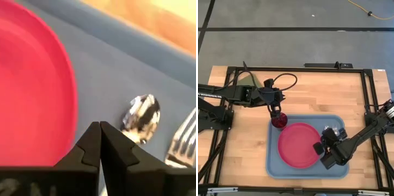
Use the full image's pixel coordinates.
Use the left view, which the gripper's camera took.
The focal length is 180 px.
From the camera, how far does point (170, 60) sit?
20.5cm

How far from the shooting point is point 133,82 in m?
0.200

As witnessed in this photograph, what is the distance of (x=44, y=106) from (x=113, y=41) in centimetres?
11.3

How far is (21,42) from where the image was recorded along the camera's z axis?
7.50 inches

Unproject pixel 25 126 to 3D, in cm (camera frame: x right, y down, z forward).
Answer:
(-6.8, 2.6, 16.1)

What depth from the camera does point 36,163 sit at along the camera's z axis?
0.151m

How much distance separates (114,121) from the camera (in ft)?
0.594

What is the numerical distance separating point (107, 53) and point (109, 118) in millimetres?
79

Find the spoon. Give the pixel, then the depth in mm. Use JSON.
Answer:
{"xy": [141, 115], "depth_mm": 169}

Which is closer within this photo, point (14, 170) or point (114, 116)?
point (14, 170)

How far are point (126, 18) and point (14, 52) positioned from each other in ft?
0.483

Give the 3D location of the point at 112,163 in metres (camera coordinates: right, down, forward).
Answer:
(0.006, 0.027, 0.073)

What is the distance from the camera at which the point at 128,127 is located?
0.169 m

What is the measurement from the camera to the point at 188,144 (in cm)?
18.1

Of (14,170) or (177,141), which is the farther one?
(177,141)

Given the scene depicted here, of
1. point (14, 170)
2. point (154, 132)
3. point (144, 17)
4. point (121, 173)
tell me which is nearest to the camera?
point (14, 170)

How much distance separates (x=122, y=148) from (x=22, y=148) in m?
0.118

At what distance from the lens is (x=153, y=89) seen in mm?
200
